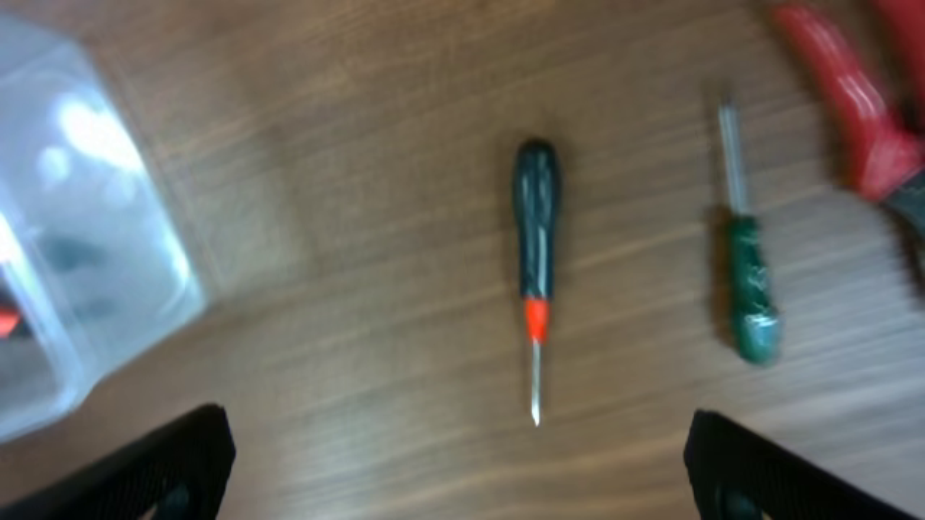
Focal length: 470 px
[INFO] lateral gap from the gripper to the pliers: Right: 18.3 cm
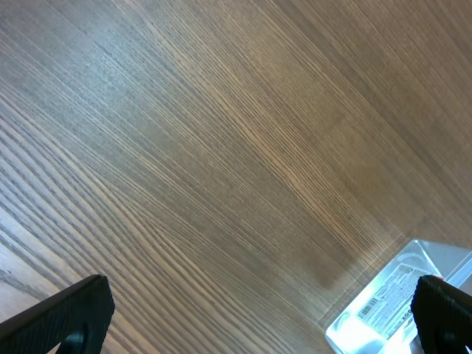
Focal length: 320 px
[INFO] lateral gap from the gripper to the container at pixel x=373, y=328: Right: 10.4 cm
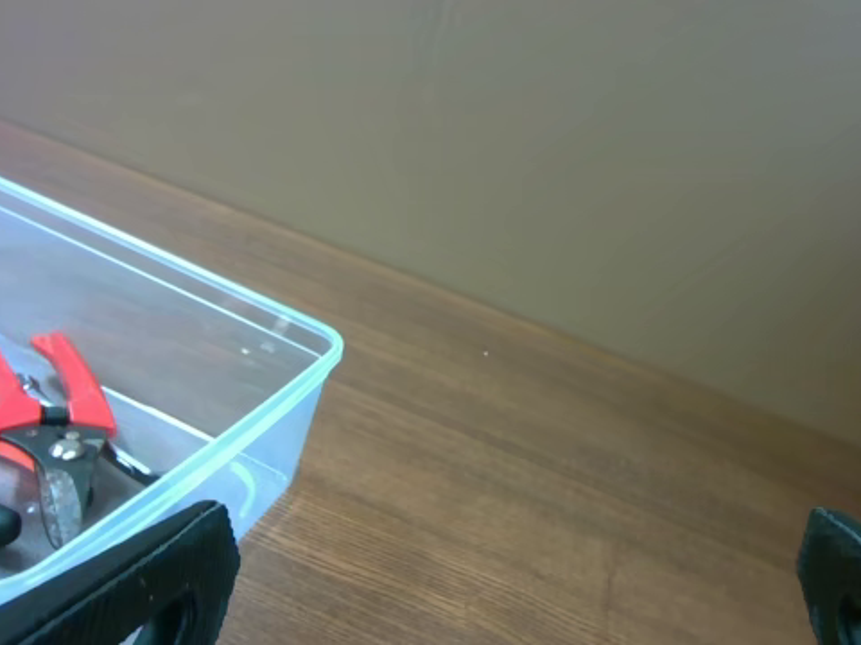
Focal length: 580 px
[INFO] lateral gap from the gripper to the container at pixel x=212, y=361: Left: 17.3 cm
